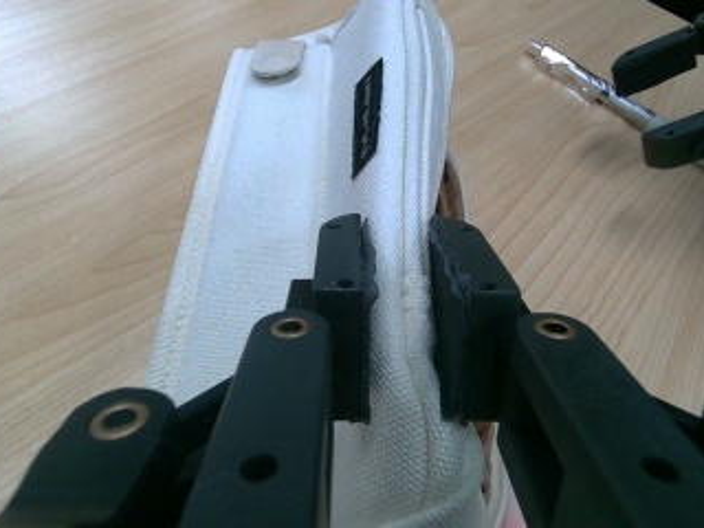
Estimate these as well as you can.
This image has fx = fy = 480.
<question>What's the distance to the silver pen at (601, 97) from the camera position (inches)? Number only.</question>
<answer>12.0</answer>
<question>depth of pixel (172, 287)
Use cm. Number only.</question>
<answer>18.5</answer>
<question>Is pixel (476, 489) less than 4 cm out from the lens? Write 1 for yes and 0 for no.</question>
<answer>0</answer>
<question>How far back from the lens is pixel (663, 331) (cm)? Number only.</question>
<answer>21.6</answer>
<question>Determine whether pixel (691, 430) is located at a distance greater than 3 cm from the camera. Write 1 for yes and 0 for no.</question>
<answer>1</answer>
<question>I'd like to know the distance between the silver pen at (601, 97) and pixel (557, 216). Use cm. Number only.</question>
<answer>11.6</answer>
